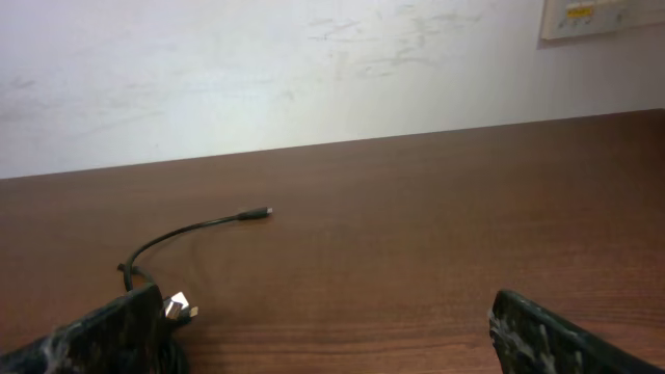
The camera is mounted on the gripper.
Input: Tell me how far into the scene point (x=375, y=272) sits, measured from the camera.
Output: Around 0.333 meters
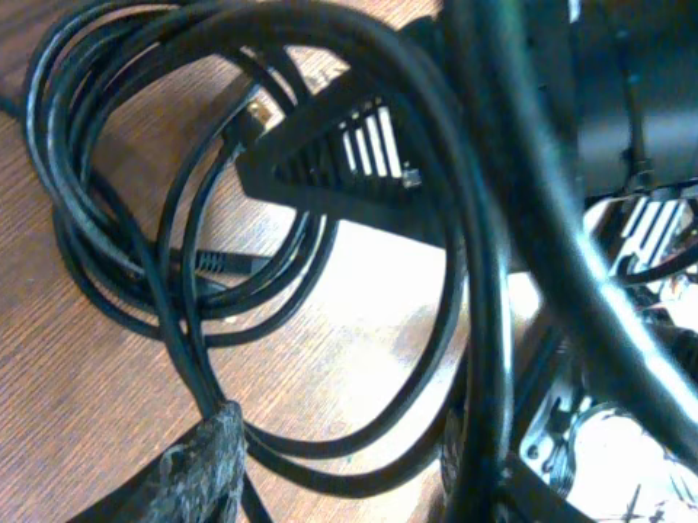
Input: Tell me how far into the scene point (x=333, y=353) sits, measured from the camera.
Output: Around 0.260 meters
